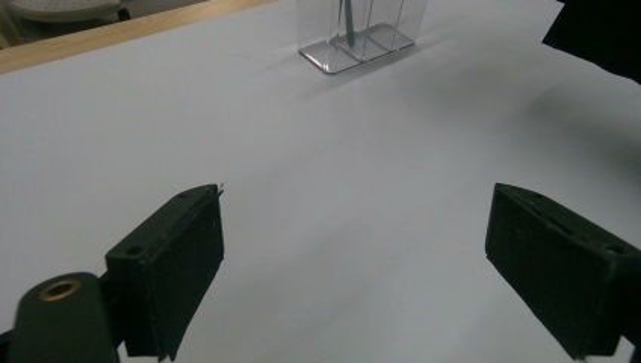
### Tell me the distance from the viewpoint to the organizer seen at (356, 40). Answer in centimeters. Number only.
31.1

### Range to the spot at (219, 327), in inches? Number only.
6.8

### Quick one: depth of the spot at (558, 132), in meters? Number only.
0.286

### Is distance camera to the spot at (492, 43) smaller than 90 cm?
yep

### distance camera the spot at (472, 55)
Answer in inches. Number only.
14.2

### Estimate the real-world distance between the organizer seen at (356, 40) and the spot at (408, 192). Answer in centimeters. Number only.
16.4

